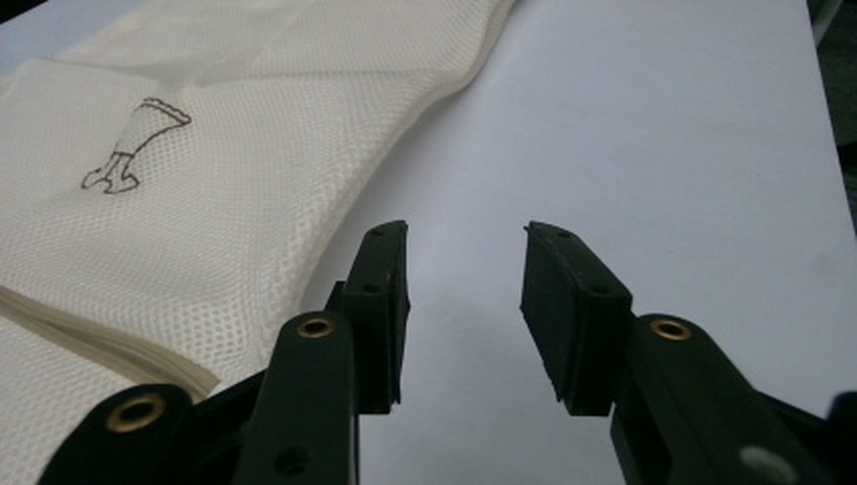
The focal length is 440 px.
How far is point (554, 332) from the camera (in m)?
0.086
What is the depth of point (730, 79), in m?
0.254
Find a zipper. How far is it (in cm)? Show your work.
Pixel: (124, 352)
Opposite edges: (97, 361), (111, 330)
Size in the image = sqrt((111 - 97)**2 + (361 - 330)**2) = 34 px
Physical size ~ 1.3 cm
Depth = focal length * physical size / size in the image = 440 * 1.3 / 34 = 16.8 cm
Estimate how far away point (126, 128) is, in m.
0.283
